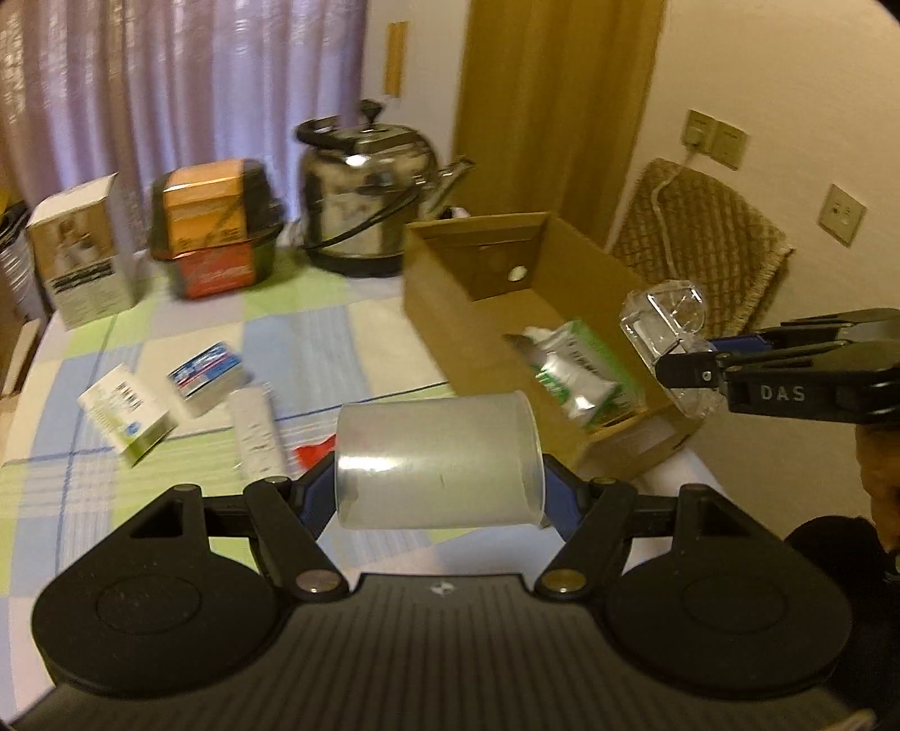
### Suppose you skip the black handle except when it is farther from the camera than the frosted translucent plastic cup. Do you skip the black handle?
no

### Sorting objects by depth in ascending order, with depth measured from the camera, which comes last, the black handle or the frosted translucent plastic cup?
the black handle

